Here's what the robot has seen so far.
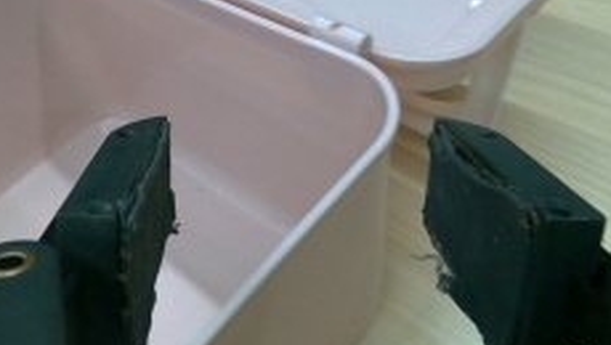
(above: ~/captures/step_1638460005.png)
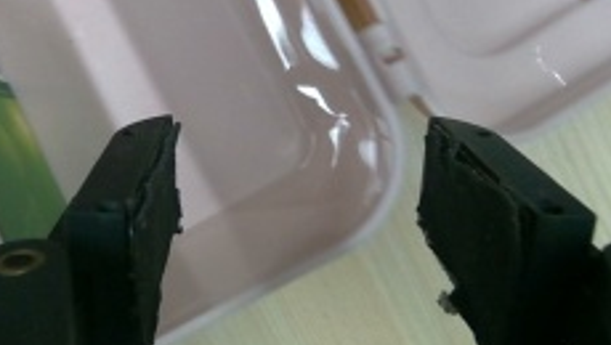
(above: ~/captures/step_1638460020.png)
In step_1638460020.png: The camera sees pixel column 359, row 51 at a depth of 141 millimetres.
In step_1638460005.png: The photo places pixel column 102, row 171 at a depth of 79 millimetres.
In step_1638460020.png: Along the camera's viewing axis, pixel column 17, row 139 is 227 millimetres out.
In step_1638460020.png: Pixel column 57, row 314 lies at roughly 59 millimetres from the camera.
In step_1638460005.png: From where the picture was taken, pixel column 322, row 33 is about 184 millimetres away.
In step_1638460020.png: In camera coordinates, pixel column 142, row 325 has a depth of 77 millimetres.
